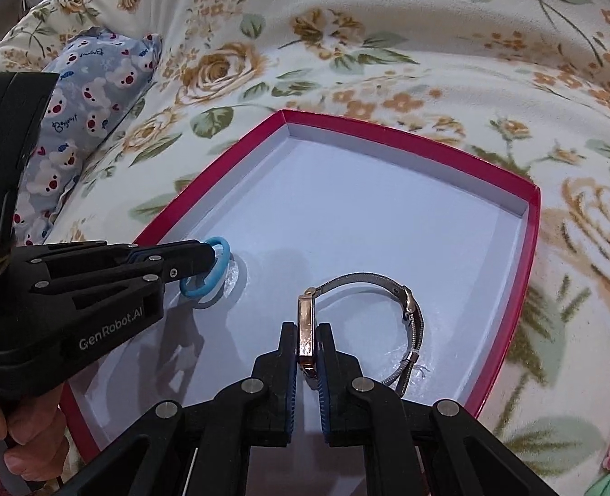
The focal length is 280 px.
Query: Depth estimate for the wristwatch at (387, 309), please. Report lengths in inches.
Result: 5.3in
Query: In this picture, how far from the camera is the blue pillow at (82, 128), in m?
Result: 0.397m
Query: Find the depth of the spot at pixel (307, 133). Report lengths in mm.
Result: 225mm
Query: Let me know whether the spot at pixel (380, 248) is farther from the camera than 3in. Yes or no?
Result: yes
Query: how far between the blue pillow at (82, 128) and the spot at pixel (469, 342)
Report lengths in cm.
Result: 66.9cm
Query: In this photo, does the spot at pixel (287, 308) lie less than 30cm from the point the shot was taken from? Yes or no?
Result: yes
